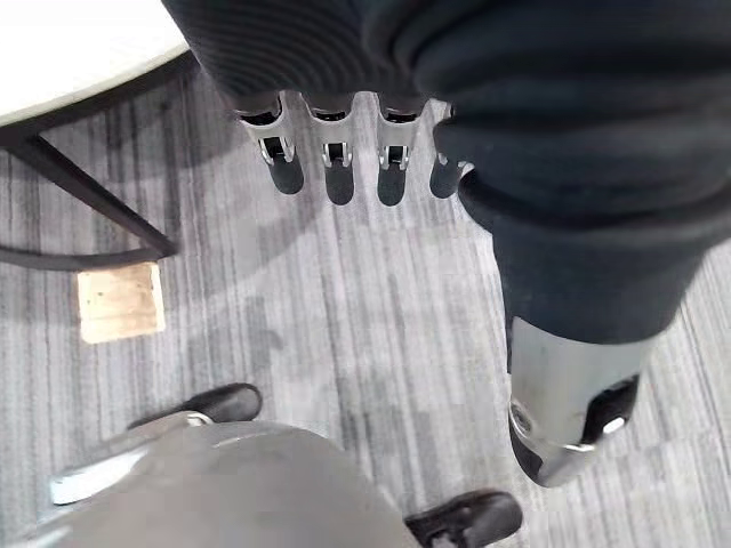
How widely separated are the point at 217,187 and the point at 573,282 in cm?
59.5

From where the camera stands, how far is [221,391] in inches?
20.56

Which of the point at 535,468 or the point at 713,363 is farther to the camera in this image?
the point at 713,363

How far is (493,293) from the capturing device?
2.116ft

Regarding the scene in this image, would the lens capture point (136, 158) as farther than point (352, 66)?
Yes

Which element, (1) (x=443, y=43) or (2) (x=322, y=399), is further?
(2) (x=322, y=399)

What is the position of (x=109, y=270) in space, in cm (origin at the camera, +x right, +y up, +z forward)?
(-39.6, 2.2, 51.6)

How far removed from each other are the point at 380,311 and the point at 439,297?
0.363 feet

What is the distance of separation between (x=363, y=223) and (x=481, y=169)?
543 mm

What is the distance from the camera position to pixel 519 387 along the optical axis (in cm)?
11.3

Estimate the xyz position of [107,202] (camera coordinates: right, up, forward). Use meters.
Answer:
(-0.273, 0.084, 0.354)

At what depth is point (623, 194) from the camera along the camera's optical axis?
64 millimetres

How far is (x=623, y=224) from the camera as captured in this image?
2.63 inches

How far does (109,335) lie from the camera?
19.85 inches

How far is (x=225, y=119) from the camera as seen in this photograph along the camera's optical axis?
0.585 metres

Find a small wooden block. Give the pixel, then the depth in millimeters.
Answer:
(118, 301), 513 millimeters

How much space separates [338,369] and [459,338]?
22.1cm

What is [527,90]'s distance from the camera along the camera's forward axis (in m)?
0.058
